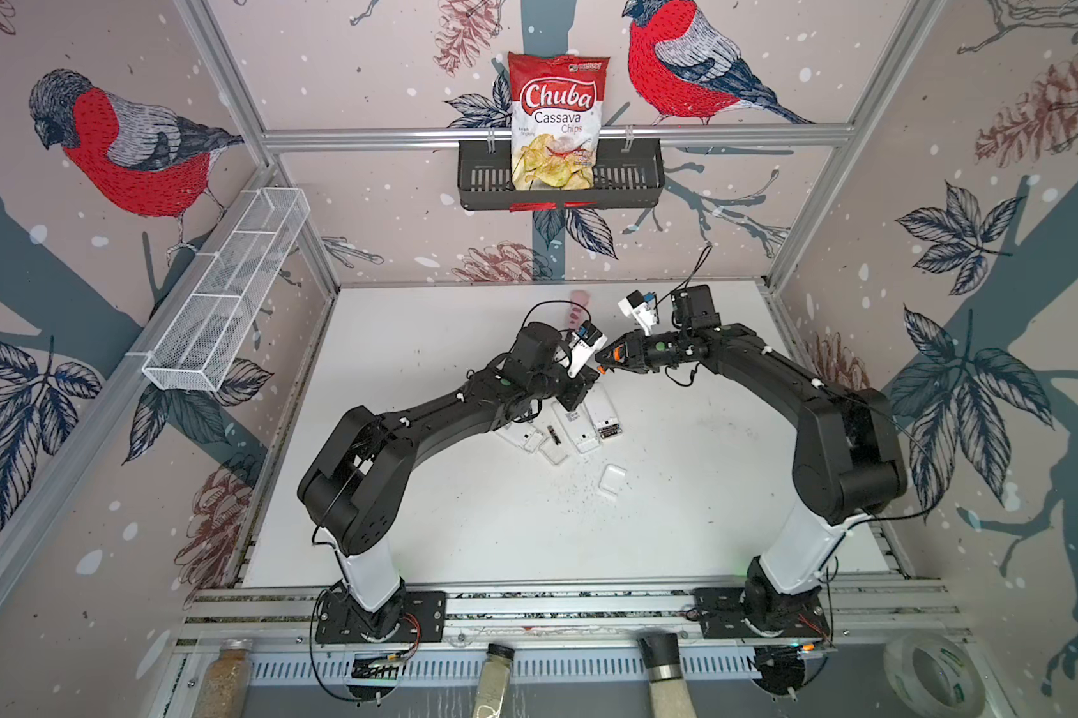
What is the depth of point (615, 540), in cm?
82.9
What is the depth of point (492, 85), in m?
0.907
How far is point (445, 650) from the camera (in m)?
0.727
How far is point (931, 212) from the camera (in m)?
0.770
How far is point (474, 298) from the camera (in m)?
1.262
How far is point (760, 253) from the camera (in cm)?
121.6
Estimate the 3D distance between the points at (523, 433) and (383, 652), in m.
0.423
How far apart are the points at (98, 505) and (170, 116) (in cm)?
58.9
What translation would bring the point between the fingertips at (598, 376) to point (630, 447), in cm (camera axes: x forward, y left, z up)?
7.1, -7.6, -15.1
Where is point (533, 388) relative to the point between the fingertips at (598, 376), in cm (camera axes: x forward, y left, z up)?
-13.9, 12.1, -0.3
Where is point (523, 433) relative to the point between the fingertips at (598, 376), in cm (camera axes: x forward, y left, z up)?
8.2, 14.0, -12.5
